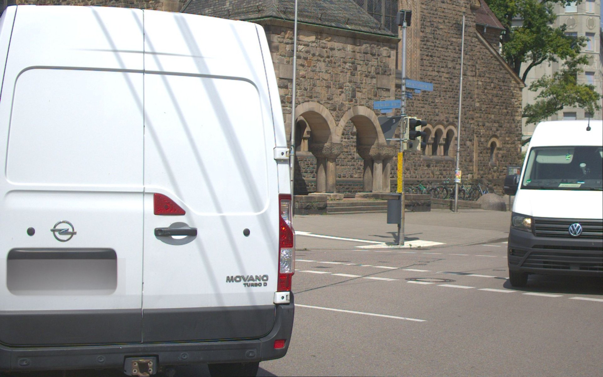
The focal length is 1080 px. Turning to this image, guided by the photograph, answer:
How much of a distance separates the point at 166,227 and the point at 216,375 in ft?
3.31

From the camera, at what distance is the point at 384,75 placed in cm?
4144

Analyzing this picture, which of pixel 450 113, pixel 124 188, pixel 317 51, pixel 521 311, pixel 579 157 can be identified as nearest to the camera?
pixel 124 188

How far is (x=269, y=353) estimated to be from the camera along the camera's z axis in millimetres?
6600

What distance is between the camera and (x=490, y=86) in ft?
201

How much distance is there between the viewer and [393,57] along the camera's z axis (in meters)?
41.8

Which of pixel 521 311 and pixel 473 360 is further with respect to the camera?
pixel 521 311

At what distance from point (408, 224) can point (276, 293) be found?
25.9m

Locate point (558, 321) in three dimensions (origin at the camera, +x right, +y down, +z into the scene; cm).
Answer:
(284, 149, 1180)

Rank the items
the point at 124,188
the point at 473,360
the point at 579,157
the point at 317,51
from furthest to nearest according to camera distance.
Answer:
the point at 317,51
the point at 579,157
the point at 473,360
the point at 124,188

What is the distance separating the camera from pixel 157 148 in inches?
248

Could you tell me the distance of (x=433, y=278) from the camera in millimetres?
16744

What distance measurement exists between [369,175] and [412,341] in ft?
138

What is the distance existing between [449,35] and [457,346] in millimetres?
47906

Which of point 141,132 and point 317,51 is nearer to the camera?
point 141,132

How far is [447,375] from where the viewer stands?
8.48 metres

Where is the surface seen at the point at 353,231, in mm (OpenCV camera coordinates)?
(1499, 1287, 29888)

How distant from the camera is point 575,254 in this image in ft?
48.5

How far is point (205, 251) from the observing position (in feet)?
20.9

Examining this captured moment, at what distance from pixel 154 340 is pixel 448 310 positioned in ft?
22.7

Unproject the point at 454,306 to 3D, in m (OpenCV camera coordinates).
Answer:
(1.88, 1.46, 12.99)

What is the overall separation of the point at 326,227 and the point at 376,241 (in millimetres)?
3528
